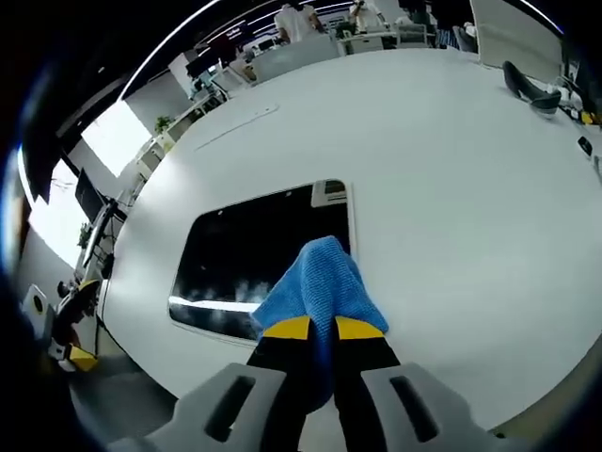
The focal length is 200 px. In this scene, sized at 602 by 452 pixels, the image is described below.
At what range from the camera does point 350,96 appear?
337mm

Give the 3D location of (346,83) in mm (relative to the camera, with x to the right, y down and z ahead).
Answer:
(92, -374, 401)

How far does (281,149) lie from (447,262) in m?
0.27

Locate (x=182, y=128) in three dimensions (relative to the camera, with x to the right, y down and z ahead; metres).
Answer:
(-2.305, -1.807, 2.652)

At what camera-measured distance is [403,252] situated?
0.14m

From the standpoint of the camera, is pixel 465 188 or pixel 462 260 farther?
pixel 465 188

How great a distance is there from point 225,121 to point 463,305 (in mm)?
751

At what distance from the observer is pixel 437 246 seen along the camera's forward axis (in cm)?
13.5

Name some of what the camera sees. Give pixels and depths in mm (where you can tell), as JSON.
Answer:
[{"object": "cleaning cloth", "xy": [320, 282], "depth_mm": 114}, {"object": "mirror", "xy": [254, 259]}]

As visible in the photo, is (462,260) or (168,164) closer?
(462,260)

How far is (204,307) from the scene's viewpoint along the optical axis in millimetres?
174

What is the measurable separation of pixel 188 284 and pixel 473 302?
0.937 feet

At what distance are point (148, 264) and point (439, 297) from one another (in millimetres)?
435

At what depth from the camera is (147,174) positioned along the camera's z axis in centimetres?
291.0

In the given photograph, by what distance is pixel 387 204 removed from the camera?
171 mm

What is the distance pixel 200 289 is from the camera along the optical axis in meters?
0.19

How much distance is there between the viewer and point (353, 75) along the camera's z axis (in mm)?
430

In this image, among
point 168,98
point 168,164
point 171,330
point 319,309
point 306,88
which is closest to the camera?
point 319,309
